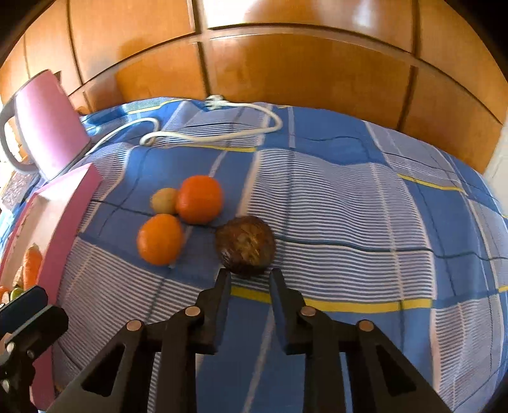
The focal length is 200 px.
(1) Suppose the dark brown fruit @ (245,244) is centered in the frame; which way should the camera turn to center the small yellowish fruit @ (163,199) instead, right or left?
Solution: Left.
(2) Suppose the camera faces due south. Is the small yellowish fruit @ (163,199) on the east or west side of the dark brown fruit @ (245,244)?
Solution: East.
